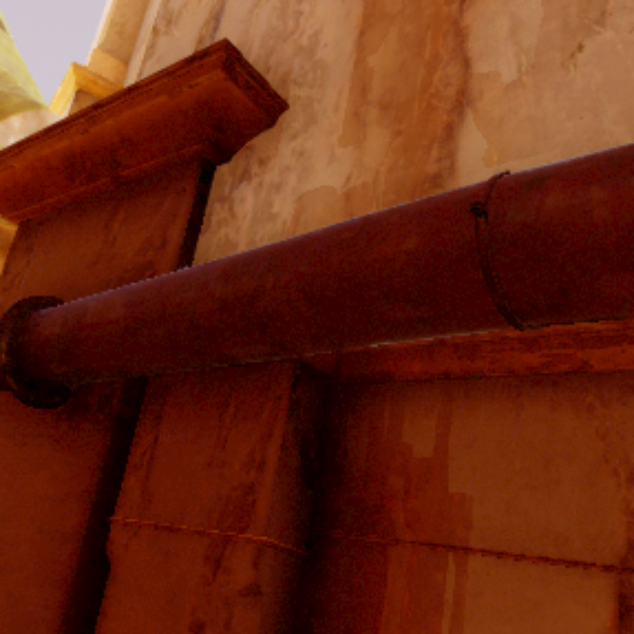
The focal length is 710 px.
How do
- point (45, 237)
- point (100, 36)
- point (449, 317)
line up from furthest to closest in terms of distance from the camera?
point (100, 36)
point (45, 237)
point (449, 317)

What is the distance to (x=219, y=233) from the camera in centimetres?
479

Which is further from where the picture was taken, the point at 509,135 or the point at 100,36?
the point at 100,36

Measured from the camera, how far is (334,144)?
14.9 feet

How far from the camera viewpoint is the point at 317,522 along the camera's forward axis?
334 centimetres

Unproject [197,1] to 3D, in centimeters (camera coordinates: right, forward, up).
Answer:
(-113, 642, 287)

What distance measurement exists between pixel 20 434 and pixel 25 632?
56.7 inches

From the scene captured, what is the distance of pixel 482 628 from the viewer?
2791mm

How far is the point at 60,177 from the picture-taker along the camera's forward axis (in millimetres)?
5715

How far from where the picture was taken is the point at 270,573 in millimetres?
3100

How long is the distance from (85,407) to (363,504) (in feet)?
7.22

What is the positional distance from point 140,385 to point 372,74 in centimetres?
245

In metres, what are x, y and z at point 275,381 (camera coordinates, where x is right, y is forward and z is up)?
(-0.23, 3.46, -0.31)

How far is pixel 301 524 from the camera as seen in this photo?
332 centimetres

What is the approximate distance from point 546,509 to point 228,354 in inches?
55.0

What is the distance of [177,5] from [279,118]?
252 cm

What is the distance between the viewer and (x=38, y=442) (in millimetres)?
4677

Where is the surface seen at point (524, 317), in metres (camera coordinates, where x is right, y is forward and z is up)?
(0.62, 2.43, 0.00)

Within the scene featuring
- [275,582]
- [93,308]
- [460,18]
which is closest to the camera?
[275,582]

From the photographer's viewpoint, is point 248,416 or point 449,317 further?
point 248,416

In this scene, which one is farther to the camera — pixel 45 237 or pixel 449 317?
pixel 45 237

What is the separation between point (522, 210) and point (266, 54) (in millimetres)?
3651

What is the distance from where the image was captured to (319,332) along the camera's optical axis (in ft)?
9.30
